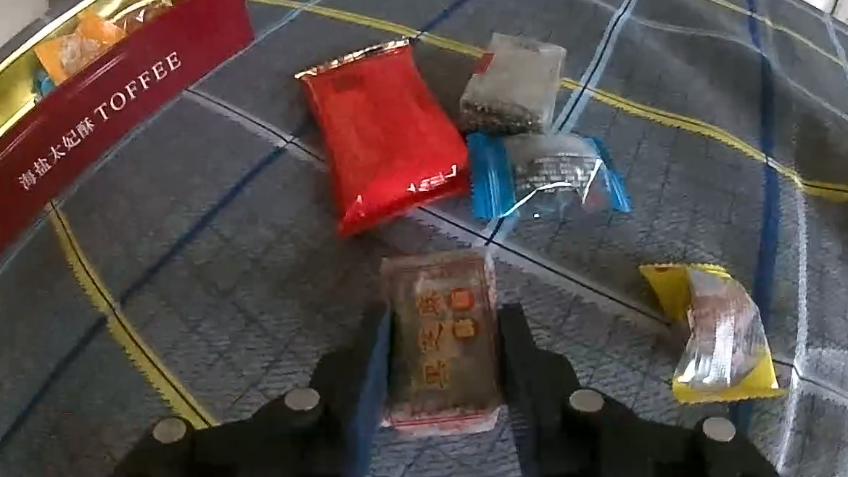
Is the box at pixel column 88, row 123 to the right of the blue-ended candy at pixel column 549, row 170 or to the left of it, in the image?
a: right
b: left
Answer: b
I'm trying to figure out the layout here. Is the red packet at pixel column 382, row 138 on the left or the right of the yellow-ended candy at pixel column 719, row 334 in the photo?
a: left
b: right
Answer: a
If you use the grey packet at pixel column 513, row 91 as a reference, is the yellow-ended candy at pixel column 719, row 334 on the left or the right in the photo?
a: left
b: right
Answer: b
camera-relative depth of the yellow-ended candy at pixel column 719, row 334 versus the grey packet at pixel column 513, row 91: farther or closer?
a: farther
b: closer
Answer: b
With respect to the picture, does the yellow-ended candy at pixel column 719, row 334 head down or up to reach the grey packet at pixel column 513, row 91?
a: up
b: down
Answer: a
